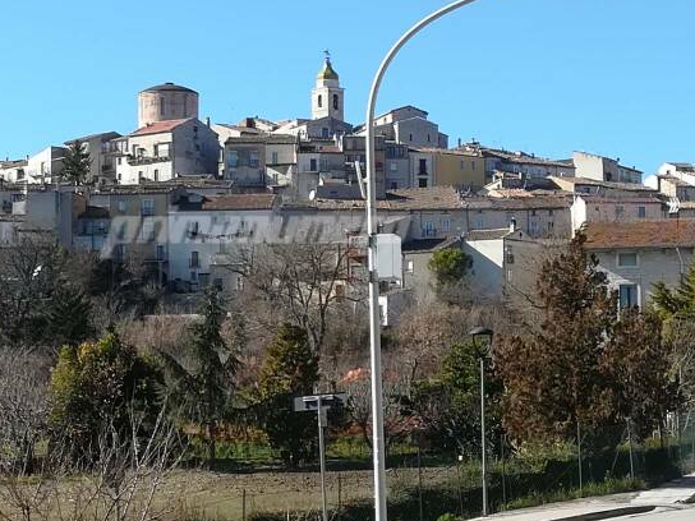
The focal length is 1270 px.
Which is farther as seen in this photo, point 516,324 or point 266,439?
point 516,324

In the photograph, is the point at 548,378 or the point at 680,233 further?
the point at 680,233

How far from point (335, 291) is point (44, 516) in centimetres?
5896

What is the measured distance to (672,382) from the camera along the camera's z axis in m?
39.0

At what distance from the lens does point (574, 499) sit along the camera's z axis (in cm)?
3266

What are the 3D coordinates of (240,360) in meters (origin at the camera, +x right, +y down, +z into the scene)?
(-5.41, 5.08, 64.34)

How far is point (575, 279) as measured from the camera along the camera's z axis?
1402 inches

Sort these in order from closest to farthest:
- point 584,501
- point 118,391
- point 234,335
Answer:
point 584,501
point 118,391
point 234,335

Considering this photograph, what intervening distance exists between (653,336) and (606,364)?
8.77ft

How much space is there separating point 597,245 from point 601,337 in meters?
45.9

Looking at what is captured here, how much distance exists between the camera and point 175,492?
4126 centimetres

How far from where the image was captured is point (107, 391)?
161 ft

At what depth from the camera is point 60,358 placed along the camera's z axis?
52.7 meters

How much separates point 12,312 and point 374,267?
62.0 m

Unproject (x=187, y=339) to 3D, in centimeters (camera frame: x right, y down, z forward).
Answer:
(-751, 369, 5930)

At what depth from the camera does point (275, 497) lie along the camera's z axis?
41.5m

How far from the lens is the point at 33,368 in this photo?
2492 inches

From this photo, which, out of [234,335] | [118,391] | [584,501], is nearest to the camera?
[584,501]

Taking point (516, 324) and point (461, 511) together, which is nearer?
point (461, 511)

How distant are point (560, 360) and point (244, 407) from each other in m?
21.5

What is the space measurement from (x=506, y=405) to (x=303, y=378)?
1693 cm

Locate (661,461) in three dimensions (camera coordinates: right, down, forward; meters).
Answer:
(8.87, 5.70, 36.99)

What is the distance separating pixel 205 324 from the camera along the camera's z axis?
56674 millimetres
